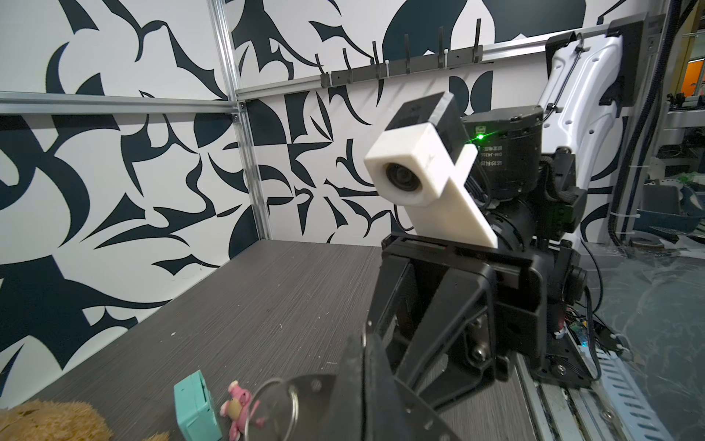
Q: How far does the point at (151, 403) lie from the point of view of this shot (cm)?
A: 35.2 cm.
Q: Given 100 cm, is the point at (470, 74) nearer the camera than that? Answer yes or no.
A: Yes.
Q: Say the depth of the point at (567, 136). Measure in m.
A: 0.251 m.
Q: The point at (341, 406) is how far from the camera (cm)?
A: 6.2 cm.
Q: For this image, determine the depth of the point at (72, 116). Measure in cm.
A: 45.4 cm.
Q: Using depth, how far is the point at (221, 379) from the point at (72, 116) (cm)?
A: 52.0 cm.
